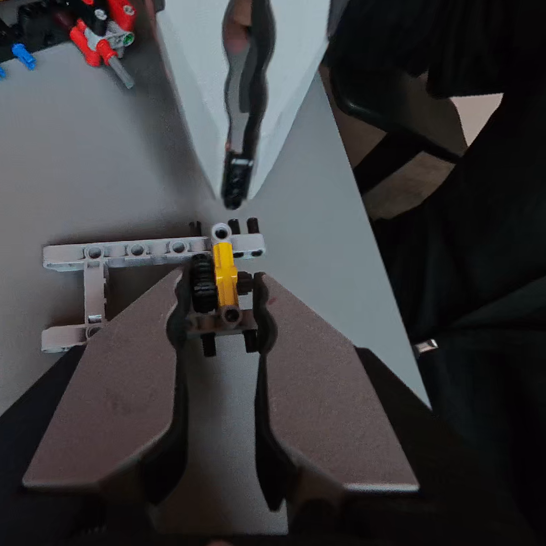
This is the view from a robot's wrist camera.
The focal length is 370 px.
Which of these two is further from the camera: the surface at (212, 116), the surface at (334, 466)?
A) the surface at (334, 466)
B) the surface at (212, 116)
B)
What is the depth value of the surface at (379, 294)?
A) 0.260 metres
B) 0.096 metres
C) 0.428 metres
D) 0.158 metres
A)
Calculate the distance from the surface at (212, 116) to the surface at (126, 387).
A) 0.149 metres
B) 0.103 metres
B)
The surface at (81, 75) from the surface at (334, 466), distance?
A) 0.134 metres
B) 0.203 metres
B)
